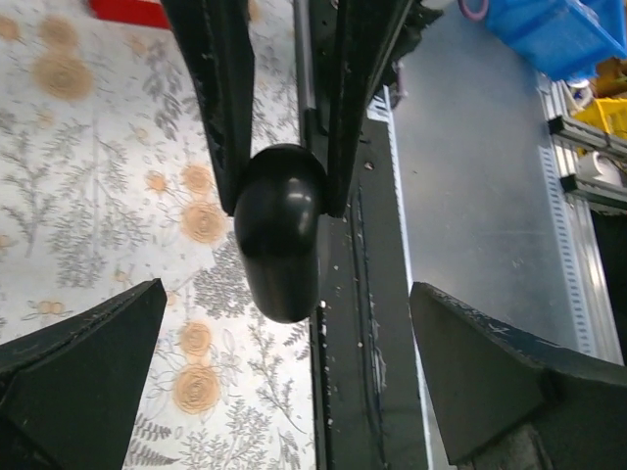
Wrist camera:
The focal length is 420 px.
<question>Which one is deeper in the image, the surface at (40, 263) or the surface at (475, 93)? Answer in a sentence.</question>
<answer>The surface at (475, 93) is the more distant one.</answer>
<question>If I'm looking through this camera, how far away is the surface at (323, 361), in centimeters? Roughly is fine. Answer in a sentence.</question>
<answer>I'd estimate 42 centimetres.</answer>
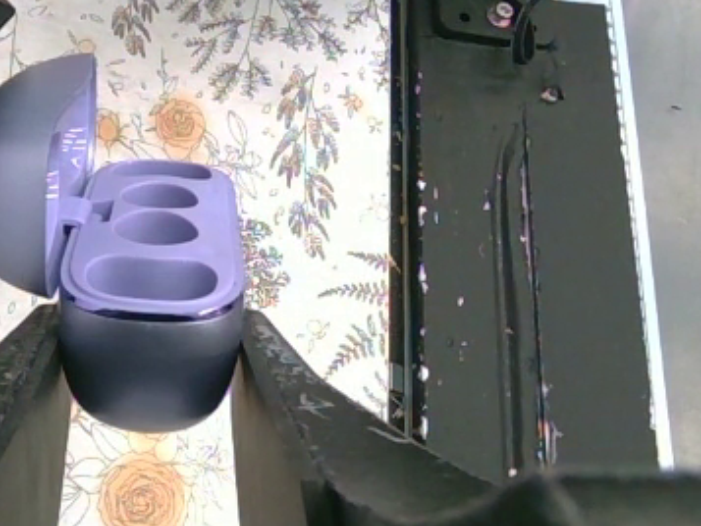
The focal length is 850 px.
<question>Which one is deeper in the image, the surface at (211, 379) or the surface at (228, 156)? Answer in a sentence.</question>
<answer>The surface at (228, 156) is the more distant one.</answer>
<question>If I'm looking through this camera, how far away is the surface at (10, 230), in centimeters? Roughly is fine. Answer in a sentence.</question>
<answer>I'd estimate 11 centimetres.</answer>
